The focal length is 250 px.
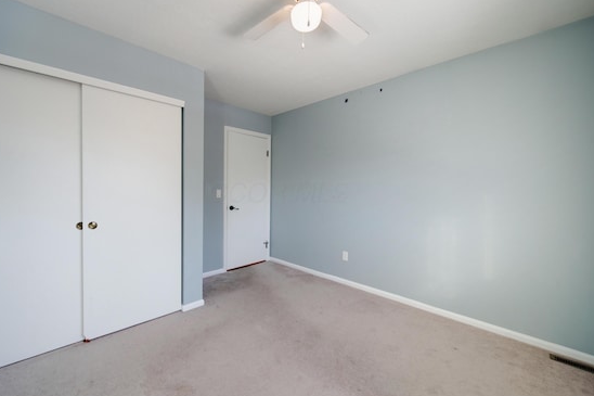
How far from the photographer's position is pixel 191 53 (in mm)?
2155

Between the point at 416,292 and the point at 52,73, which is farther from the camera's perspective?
the point at 416,292

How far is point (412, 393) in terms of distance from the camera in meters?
1.60

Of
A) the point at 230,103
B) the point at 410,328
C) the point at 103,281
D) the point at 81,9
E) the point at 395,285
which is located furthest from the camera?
the point at 230,103

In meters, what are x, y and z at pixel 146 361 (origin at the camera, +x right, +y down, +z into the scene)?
(-1.07, 1.16, 1.69)

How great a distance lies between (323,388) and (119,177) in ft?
7.15

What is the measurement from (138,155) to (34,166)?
0.67 meters

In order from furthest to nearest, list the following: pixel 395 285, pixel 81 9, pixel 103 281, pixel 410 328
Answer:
pixel 395 285 > pixel 410 328 > pixel 103 281 > pixel 81 9

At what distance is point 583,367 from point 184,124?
366 cm

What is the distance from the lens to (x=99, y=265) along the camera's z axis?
1.89 meters

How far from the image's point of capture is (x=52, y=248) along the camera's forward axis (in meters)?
1.69

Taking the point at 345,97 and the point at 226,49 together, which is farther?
the point at 345,97

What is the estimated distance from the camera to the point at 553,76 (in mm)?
2055

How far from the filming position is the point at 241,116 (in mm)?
3694

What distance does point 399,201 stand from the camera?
9.26 ft

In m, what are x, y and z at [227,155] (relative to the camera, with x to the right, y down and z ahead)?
(-1.05, -0.62, 3.52)

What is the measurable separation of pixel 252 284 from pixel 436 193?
2340 millimetres

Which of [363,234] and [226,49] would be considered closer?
[226,49]

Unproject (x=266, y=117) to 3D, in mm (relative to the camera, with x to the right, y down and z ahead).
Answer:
(-544, -1346, 4061)

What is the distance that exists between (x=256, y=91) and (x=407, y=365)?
3092 mm

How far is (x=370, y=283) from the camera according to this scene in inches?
121

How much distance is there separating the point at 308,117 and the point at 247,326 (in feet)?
9.17

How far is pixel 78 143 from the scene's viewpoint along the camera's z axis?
1764 millimetres
